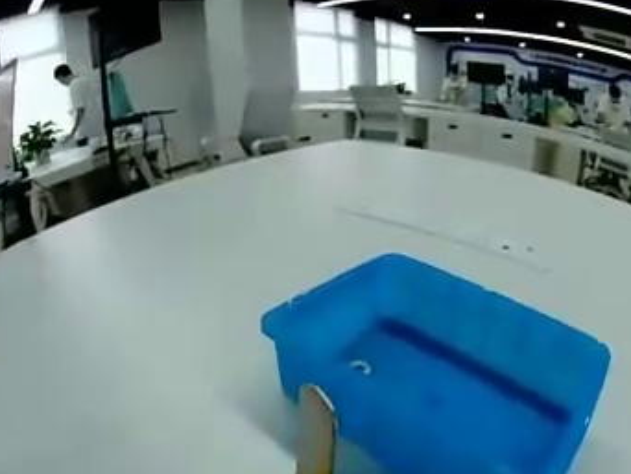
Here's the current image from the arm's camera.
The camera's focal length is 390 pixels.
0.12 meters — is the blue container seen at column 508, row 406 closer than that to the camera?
No.

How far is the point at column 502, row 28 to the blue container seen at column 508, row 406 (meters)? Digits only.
6.10

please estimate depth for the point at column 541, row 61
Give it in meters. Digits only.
4.65

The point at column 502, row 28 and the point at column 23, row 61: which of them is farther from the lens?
point at column 502, row 28

